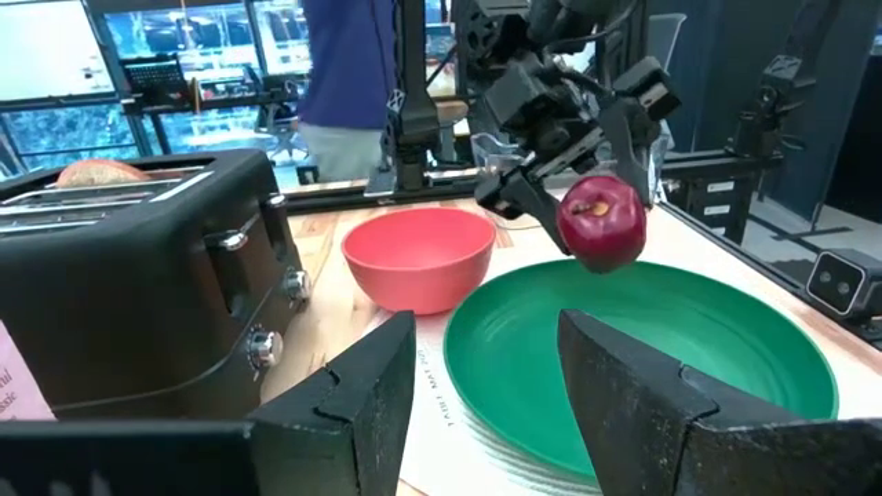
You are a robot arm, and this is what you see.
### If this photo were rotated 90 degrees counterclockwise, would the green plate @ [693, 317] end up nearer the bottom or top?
top

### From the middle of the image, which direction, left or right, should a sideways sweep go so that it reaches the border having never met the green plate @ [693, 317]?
left

